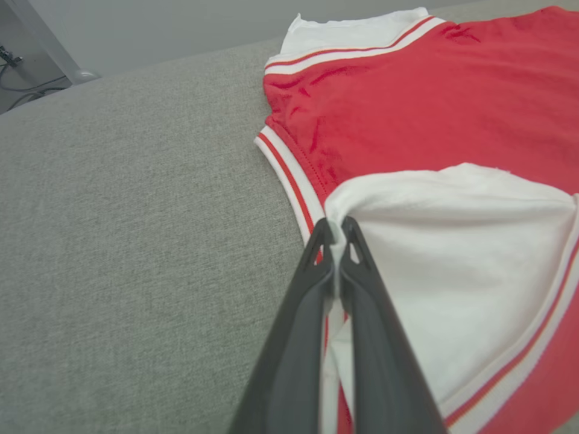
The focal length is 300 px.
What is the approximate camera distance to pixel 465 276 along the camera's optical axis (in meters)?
0.126

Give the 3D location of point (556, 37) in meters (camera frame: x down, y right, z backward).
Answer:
(-0.147, 0.216, -0.202)

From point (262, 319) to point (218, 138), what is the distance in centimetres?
12.1

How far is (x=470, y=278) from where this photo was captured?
4.92 inches

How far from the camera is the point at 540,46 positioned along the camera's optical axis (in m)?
0.198

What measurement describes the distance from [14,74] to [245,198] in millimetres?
1284

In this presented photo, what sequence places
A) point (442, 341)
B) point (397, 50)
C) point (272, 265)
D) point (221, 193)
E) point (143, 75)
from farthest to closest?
point (143, 75) > point (397, 50) > point (221, 193) > point (272, 265) > point (442, 341)

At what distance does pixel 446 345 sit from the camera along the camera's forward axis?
0.380ft

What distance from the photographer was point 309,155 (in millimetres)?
171

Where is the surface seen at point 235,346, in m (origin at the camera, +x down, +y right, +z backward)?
(0.056, -0.023, -0.133)

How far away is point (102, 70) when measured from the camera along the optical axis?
47.6 cm

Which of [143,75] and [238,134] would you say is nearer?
[238,134]

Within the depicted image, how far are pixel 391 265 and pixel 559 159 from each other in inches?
4.82

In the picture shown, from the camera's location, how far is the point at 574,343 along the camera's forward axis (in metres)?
0.108

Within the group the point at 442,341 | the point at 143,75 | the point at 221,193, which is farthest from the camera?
the point at 143,75

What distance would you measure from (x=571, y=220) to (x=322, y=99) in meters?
0.158

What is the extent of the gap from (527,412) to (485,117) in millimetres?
159

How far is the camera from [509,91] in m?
0.178

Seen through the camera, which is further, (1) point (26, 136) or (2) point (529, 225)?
(1) point (26, 136)

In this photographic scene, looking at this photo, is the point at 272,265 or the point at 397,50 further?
the point at 397,50

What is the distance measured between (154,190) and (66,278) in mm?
63

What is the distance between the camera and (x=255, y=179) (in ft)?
0.576

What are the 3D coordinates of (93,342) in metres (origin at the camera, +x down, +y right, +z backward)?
(0.058, -0.090, -0.145)
